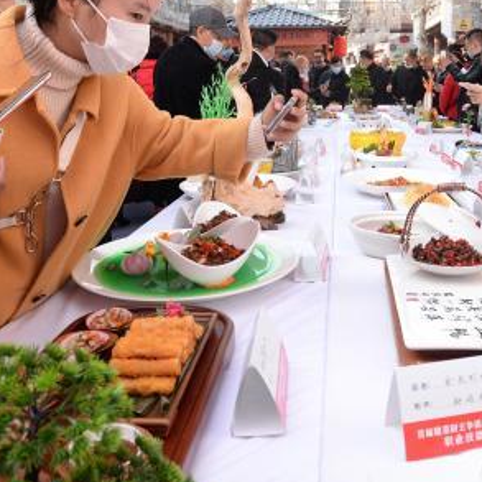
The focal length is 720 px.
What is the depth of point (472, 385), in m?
0.887
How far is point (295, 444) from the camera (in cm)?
90.2
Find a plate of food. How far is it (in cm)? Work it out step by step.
Pixel: (165, 282)
Opposite edges: (73, 275), (293, 268)
Apparent span = sqrt((293 - 73)**2 + (275 - 268)**2) = 220 px
Physical span ~ 41.8 cm
Depth = focal length * physical span / apparent span = 720 * 41.8 / 220 = 136.8 cm
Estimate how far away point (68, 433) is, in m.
0.642
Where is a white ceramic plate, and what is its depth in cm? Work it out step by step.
Pixel: (127, 244)
Opposite edges: (71, 277), (296, 265)
Apparent span = sqrt((296 - 71)**2 + (277 - 265)**2) = 225 px
Physical span ~ 44.5 cm
Depth = focal length * physical span / apparent span = 720 * 44.5 / 225 = 142.4 cm
